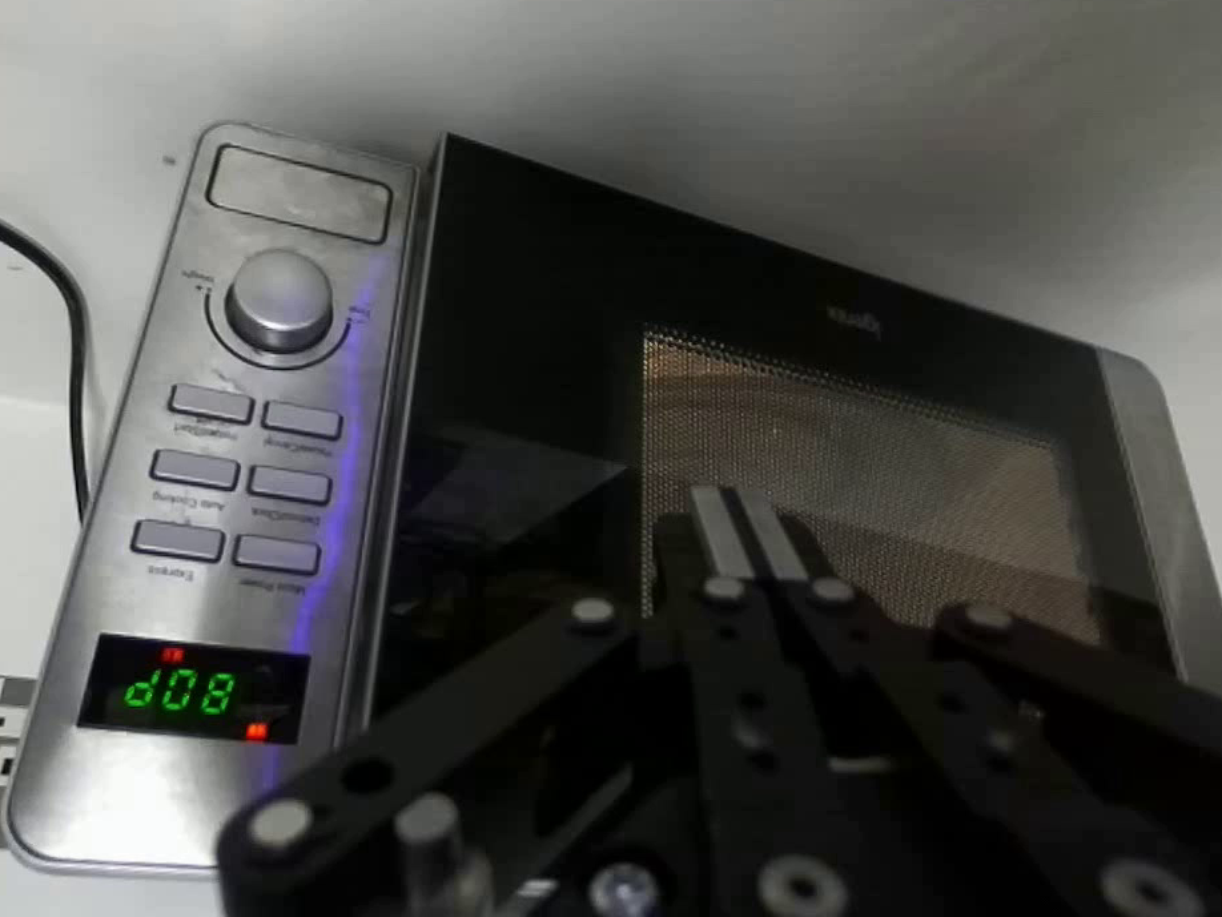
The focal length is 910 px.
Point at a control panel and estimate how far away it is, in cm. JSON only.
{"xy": [148, 804], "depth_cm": 23.0}
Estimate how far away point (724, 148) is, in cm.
34.5
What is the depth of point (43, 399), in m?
0.562
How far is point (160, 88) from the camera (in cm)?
33.1
